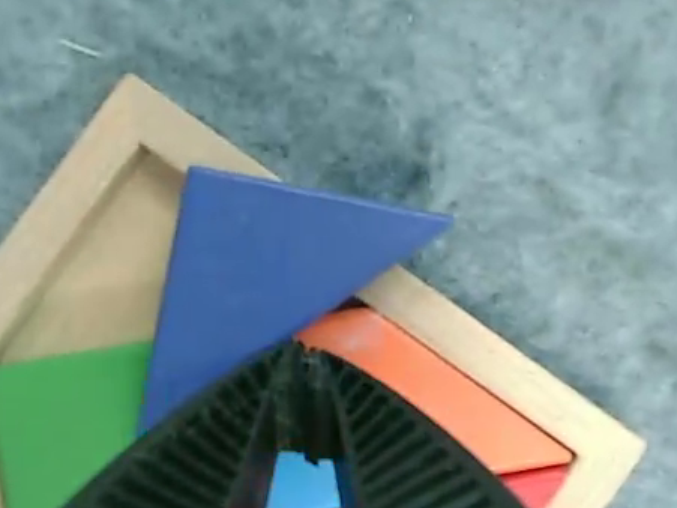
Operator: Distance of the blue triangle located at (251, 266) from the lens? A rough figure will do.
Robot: Its depth is about 115 mm.
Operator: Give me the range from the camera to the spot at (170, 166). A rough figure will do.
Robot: It's roughly 129 mm from the lens.
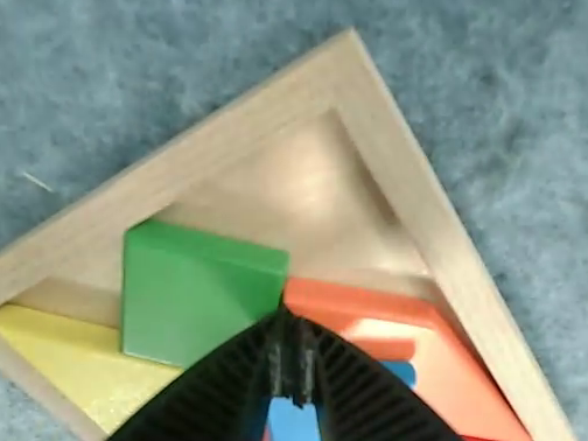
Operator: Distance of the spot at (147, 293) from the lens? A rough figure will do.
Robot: Its depth is about 121 mm.
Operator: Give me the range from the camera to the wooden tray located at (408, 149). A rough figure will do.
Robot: It's roughly 99 mm from the lens.
